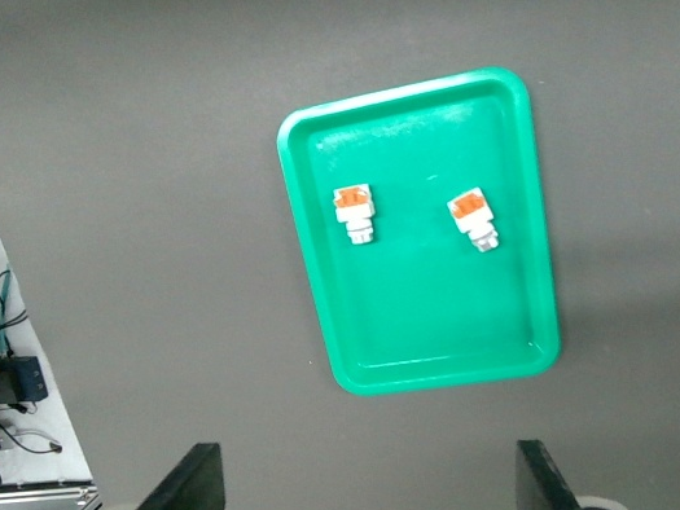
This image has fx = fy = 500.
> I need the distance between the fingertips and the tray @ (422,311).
43 centimeters.
